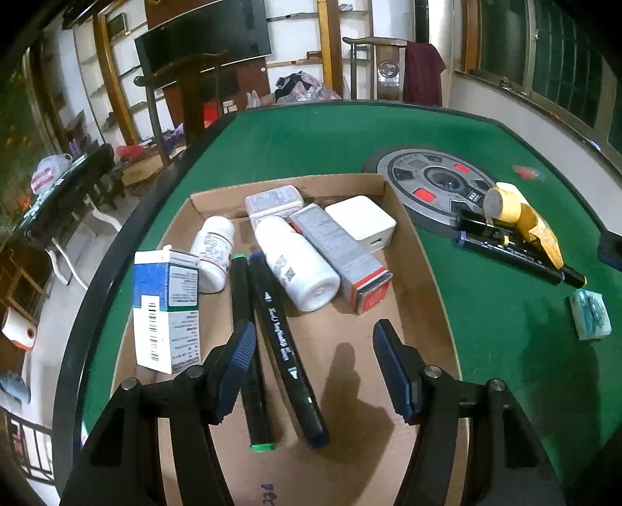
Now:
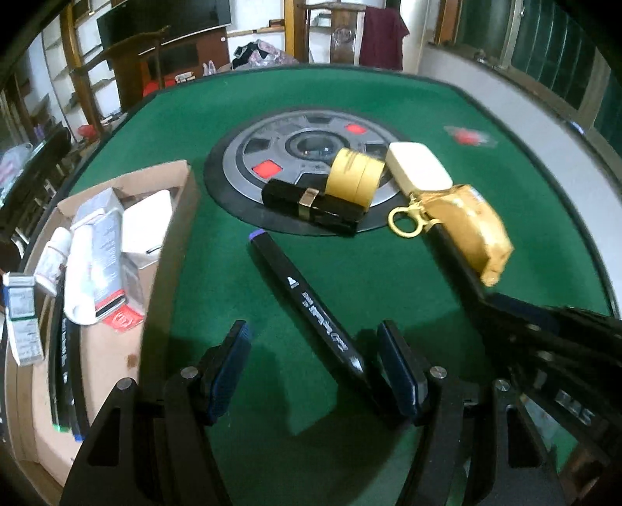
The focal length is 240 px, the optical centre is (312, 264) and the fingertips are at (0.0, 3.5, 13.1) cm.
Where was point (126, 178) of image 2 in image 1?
[305, 179]
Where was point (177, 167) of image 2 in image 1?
[367, 178]
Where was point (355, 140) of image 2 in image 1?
[467, 178]
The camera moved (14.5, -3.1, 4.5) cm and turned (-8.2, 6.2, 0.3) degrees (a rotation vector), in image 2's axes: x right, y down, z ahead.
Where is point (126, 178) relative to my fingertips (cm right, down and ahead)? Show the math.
In image 1: (305, 179)
Lens distortion: too large to triangulate
Depth ≈ 15.5 cm
Right of the camera ≈ -16.6 cm
Down from the camera ≈ -7.6 cm
Offset = (right, down, depth) − fingertips = (-16.6, -7.6, 15.5) − (0.0, 3.5, 13.1) = (-16.6, -11.1, 2.4) cm
Between the fingers? no
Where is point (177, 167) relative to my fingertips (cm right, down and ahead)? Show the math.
In image 1: (367, 178)
Lens distortion: too large to triangulate
Depth ≈ 15.5 cm
Right of the camera ≈ -10.5 cm
Down from the camera ≈ -7.6 cm
Offset = (right, down, depth) − fingertips = (-10.5, -7.6, 15.5) − (0.0, 3.5, 13.1) = (-10.5, -11.1, 2.4) cm
Between the fingers? no
